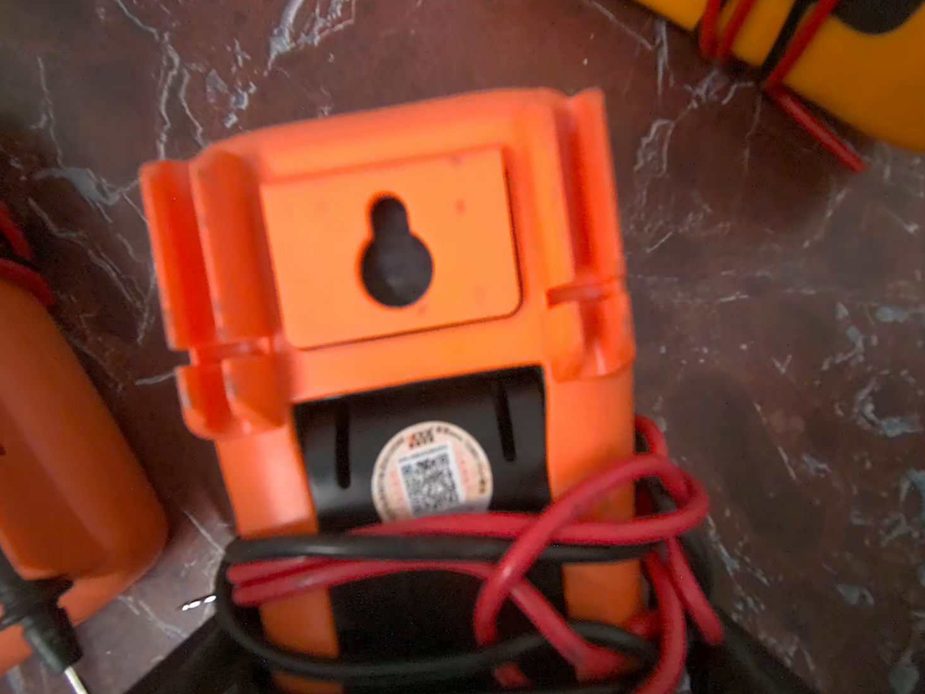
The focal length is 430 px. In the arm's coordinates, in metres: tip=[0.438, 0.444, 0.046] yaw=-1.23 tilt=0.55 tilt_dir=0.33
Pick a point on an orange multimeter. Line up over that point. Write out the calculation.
Orange multimeter: at (389, 262)
Spot straight below the gripper: (468, 619)
Offset right in the image ≈ -0.013 m
Offset up in the image ≈ 0.065 m
Image right, in the arm's axes = (cos(yaw), sin(yaw)) = (cos(-1.23), sin(-1.23)) = (0.334, -0.942)
Image up, in the arm's axes = (-sin(yaw), cos(yaw)) = (0.942, 0.334)
Move = offset right × image right + offset up × image up = -0.013 × (0.334, -0.942) + 0.065 × (0.942, 0.334) = (0.057, 0.034) m
Goal = tip + move = (0.438, 0.444) + (0.057, 0.034) = (0.495, 0.478) m
Distance to move = √(0.057² + 0.034²) = 0.066 m
Already lined up (within 0.02 m)? 0.066 ≥ 0.02, so no
